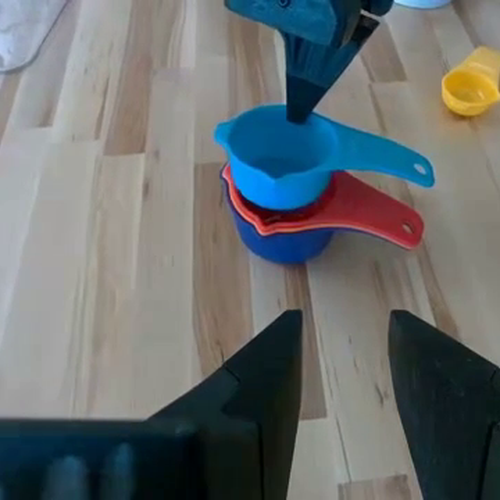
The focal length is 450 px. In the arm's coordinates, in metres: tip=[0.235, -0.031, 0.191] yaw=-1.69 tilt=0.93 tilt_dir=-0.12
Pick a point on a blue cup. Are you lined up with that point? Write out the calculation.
Blue cup: pixel (288, 154)
Going straight down, the gripper lands at: (330, 465)
Gap right in the image ≈ -0.026 m
Gap up in the image ≈ 0.183 m
Image right, in the arm's axes = (cos(yaw), sin(yaw)) = (cos(-1.69), sin(-1.69)) = (-0.119, -0.993)
Image up, in the arm's axes = (-sin(yaw), cos(yaw)) = (0.993, -0.119)
Move = gap right · image right + gap up · image up = -0.026 · (-0.119, -0.993) + 0.183 · (0.993, -0.119) = (0.185, 0.004) m
Target = tip + move = (0.235, -0.031) + (0.185, 0.004) = (0.420, -0.027) m
Length of the move = √(0.185² + 0.004²) = 0.185 m
Lined up (within 0.02 m)? 0.185 ≥ 0.02, so no
